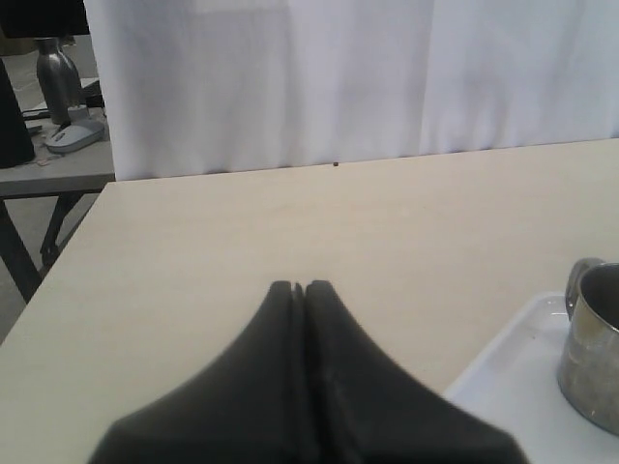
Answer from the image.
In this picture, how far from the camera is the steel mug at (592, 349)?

Roughly 12.1 in from the viewpoint.

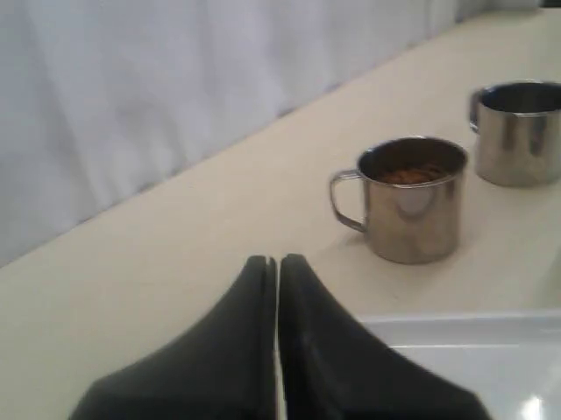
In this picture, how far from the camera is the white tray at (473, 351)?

Roughly 11.5 in from the viewpoint.

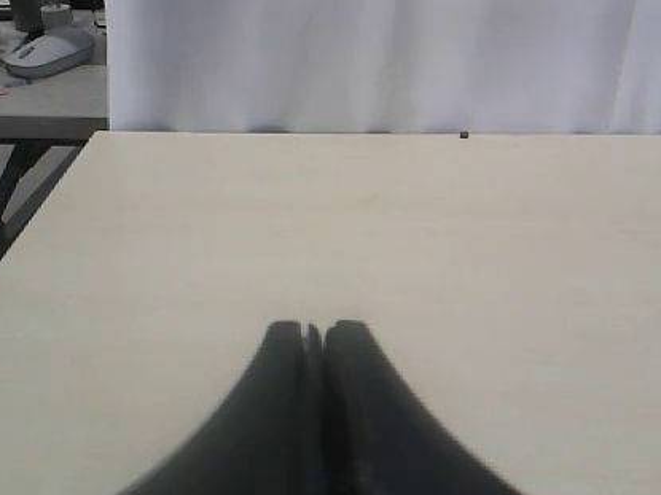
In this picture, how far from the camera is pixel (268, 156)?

Roughly 27.7 in from the viewpoint.

